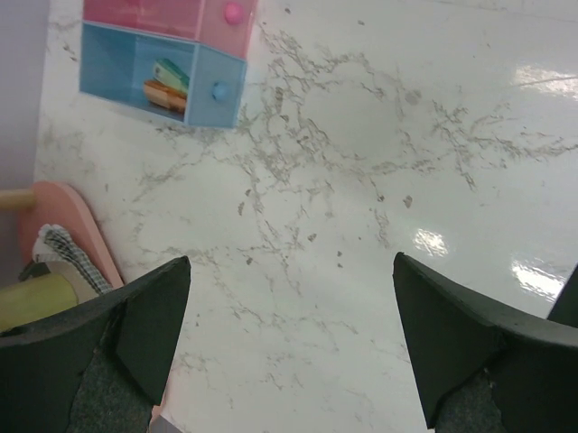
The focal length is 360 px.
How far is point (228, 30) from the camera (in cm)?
34.5
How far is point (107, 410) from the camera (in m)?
0.084
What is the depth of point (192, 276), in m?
0.452
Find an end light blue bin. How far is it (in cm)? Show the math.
Location: (119, 56)
Endpoints: (81, 60), (240, 94)
Size in the image = √((240 − 81)² + (94 − 60)²) = 163 px
Physical size ≈ 18.2 cm
Depth = focal length × physical size ÷ size in the image = 360 × 18.2 ÷ 163 = 40.2 cm
